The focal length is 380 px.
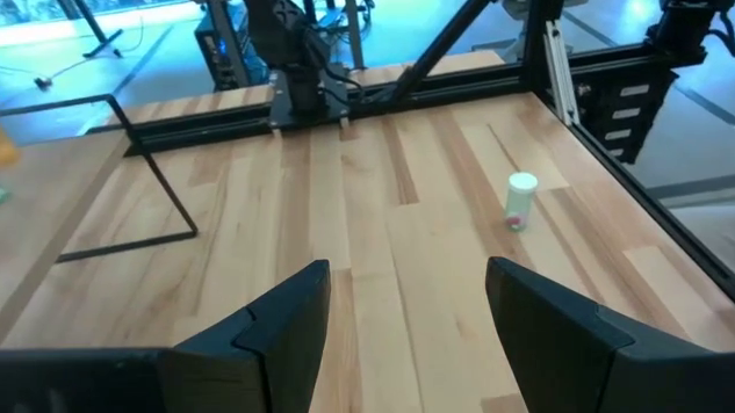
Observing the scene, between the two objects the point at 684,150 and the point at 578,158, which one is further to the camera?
the point at 684,150

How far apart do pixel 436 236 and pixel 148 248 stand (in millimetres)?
338

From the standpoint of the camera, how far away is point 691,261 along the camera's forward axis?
345 mm

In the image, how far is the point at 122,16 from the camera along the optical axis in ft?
12.569

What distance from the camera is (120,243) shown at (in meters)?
0.460

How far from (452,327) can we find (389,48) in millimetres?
2708

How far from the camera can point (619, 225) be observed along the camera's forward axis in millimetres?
387

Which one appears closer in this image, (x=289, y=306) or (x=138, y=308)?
(x=289, y=306)

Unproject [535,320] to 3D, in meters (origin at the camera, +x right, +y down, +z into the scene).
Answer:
(0.035, 0.024, 0.078)

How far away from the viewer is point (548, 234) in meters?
0.390

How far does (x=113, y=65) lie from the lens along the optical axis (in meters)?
3.219

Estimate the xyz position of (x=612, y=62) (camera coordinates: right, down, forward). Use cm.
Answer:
(40.6, -24.0, 61.2)

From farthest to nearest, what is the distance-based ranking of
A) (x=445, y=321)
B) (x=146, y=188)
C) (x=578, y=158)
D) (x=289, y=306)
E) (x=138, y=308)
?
(x=146, y=188) > (x=578, y=158) > (x=138, y=308) > (x=445, y=321) > (x=289, y=306)

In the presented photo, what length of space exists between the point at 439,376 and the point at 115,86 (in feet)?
11.212

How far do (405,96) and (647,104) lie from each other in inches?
16.72

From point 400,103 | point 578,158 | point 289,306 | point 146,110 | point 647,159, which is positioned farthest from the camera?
point 647,159

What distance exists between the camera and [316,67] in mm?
552

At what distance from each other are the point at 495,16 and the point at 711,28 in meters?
2.629

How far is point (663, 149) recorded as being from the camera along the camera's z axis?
1759mm

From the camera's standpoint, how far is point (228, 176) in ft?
1.753

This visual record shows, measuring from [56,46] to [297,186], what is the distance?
4591 millimetres

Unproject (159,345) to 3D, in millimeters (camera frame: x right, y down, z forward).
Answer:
(-193, 129, 349)

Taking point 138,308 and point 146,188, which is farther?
point 146,188
